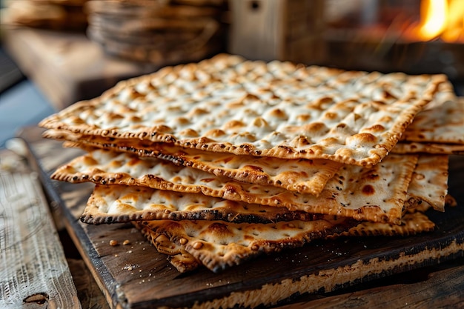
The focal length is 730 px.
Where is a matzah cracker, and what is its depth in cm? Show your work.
Location: (259, 110)
Endpoints: (43, 122), (449, 95)
Size in pixels = √((449 - 43)² + (122 - 95)²) = 407 px
Physical size ≈ 22.0 cm
Distance from the camera = focal length · physical size / size in pixels = 730 · 22.0 / 407 = 39.5 cm
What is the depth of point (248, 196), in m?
0.33
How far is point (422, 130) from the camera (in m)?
0.38
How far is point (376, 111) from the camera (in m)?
0.38
